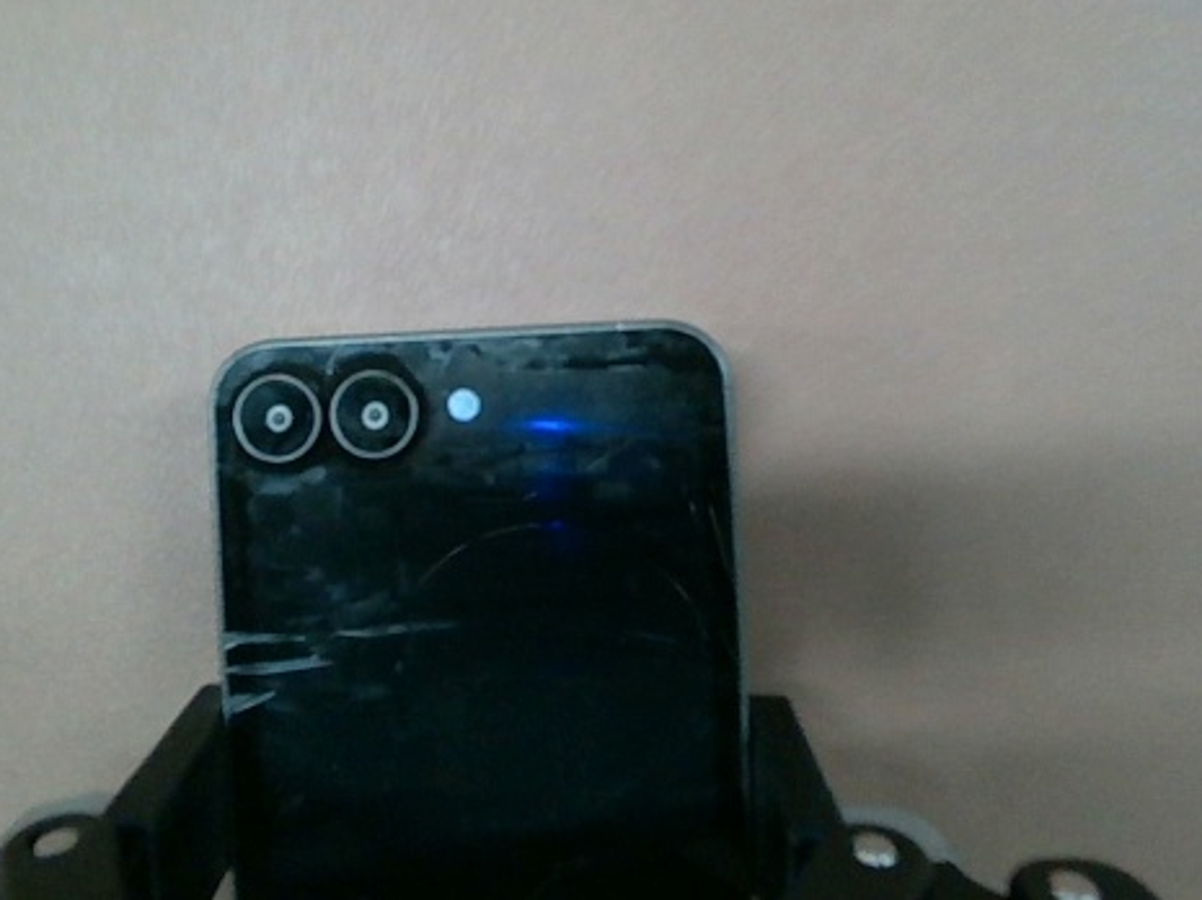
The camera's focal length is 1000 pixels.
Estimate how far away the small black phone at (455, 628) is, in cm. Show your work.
Actual span ≈ 7.0 cm
Endpoints: (224, 638), (738, 618)
Apparent span = √((738 − 224)² + (638 − 618)²) = 514 px
Distance = focal length × actual span ÷ apparent span = 1000 × 7.0 ÷ 514 = 13.6 cm
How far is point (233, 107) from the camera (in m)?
0.16
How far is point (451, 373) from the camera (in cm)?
13.6
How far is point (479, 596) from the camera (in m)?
0.14
